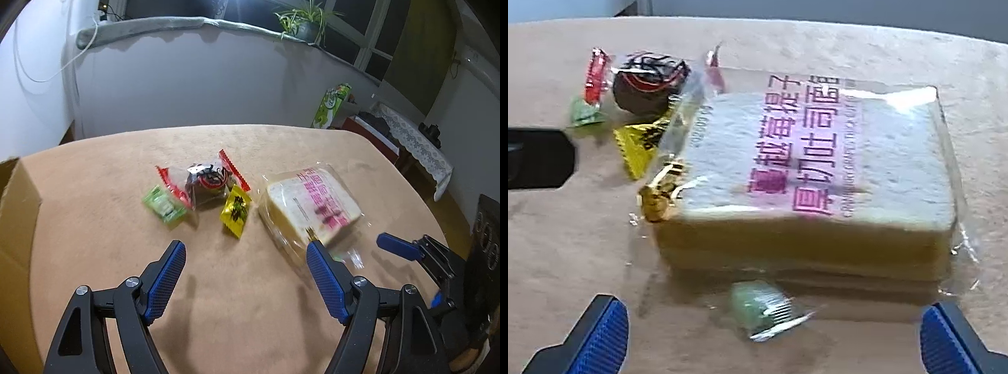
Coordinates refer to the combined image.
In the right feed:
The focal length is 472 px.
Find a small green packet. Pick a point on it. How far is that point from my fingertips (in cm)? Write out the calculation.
Where the fingertips would meet: at (774, 311), depth ≈ 12.9 cm
Small green packet: at (765, 307), depth ≈ 14.6 cm
Ahead = object depth - fingertip depth = 14.6 - 12.9 = 1.7 cm
Right of the fingertips ≈ -0.3 cm
Down from the fingertips ≈ 0.3 cm
Distance = sqrt(ahead^2 + right^2 + down^2) = sqrt(1.7^2 + (-0.3)^2 + 0.3^2) = 1.8 cm
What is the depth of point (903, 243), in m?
0.147
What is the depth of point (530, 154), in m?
0.127
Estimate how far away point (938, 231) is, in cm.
14.4
